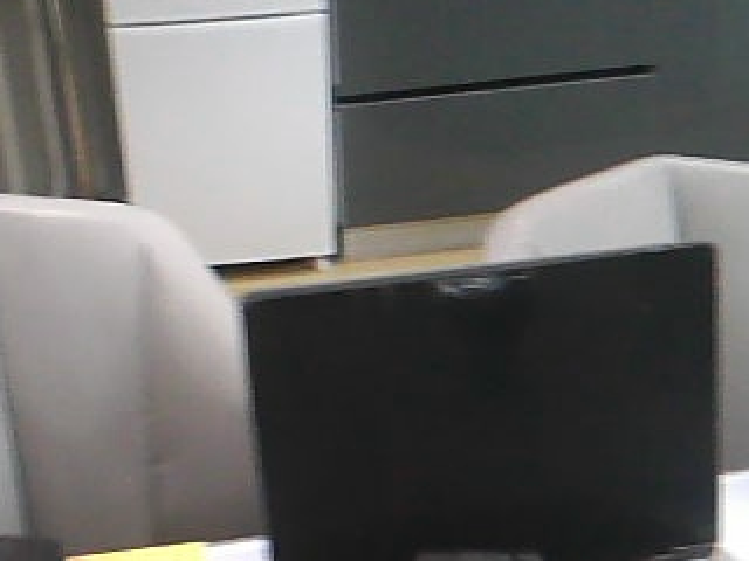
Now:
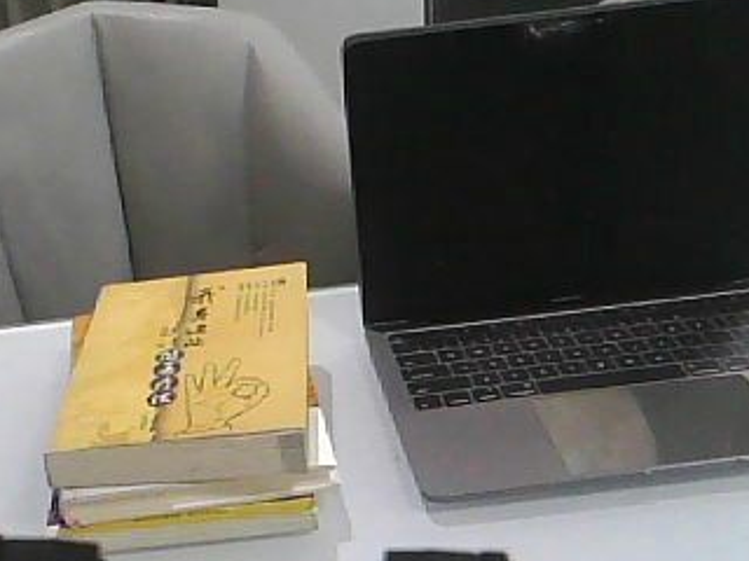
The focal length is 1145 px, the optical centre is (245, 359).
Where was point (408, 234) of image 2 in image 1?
[321, 505]
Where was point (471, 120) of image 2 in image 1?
[389, 383]
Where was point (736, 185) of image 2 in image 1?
[675, 448]
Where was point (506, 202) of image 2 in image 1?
[429, 469]
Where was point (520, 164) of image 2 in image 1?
[443, 429]
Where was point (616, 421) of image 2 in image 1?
out of view
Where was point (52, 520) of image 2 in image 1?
out of view
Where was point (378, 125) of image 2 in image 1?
[285, 390]
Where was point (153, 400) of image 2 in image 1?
out of view
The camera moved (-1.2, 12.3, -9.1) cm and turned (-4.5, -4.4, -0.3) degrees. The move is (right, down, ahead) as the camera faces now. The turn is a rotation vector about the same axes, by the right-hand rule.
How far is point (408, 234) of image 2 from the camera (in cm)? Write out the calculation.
In image 1: (321, 505)
Lens distortion: small
Corrected for the turn = (321, 505) rotated by (4.5, 4.4, 0.3) degrees = (409, 416)
Shift in y = 416 - 234 = 182 px
Pixels from centre = 416 - 359 = 57 px
Depth = (focal length * move down - pixels from centre * move ahead) / shift = (1145 * 12.3 - 57 * (-9.1)) / 182 = (14083.5 - (-518.7)) / 182 = 14602.2 / 182 = 80.2 cm
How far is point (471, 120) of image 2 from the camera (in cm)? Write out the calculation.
In image 1: (389, 383)
Lens distortion: small
Corrected for the turn = (389, 383) rotated by (4.5, 4.4, 0.3) degrees = (480, 294)
Shift in y = 294 - 120 = 174 px
Pixels from centre = 294 - 359 = -65 px
Depth = (focal length * move down - pixels from centre * move ahead) / shift = (1145 * 12.3 - (-65) * (-9.1)) / 174 = (14083.5 - 591.5) / 174 = 13492 / 174 = 77.5 cm
